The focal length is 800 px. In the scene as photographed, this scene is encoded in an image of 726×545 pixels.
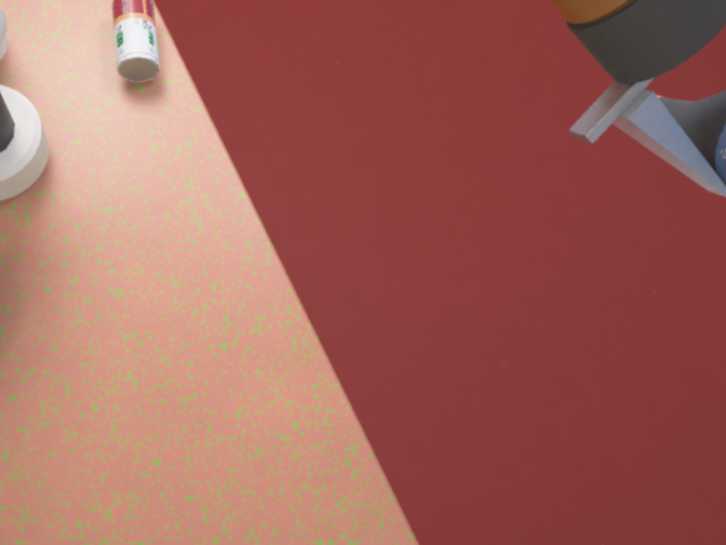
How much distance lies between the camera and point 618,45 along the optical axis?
1.258 ft

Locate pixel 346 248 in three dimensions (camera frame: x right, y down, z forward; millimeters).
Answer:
(-32, -46, 1516)

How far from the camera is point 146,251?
1.912 ft

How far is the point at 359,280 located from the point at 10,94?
0.970m

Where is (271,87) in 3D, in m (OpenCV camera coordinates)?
(-0.185, -0.375, 1.613)

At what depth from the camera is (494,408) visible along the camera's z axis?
145.4cm

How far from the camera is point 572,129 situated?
1.369ft

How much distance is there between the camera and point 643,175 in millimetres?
1681

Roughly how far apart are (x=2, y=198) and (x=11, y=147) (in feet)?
0.132

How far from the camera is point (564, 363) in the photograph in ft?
4.942

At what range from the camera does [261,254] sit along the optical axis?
0.597 m

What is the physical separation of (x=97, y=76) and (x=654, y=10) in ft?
1.414

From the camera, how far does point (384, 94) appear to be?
165.0 cm

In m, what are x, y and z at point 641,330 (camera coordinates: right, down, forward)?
(0.527, 0.110, 1.556)

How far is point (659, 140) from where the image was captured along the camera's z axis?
1.337ft
